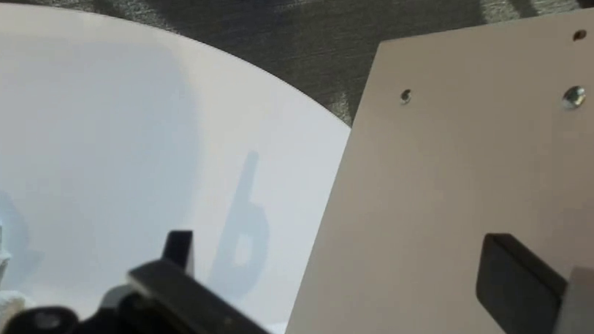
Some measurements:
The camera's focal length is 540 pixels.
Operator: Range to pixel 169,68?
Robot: Depth: 43.4 centimetres.
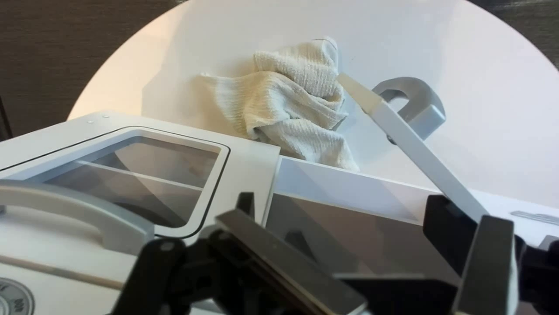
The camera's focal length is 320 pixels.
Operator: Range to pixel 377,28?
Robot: Depth: 44.3 centimetres.
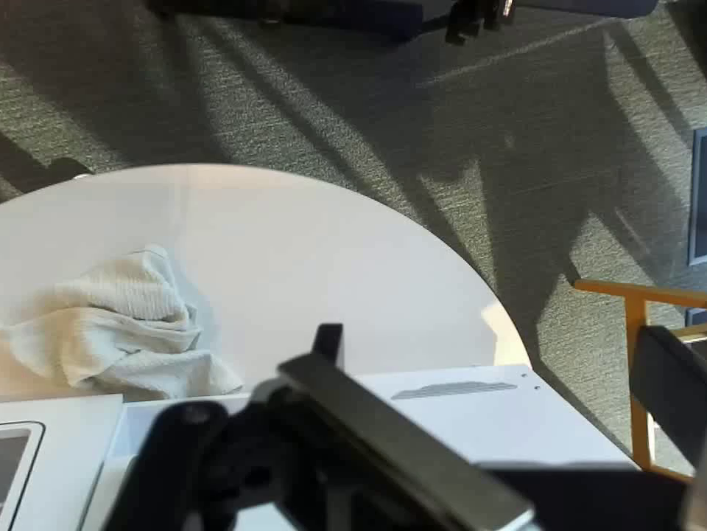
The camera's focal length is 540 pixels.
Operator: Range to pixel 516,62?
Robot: Depth: 140.1 centimetres.
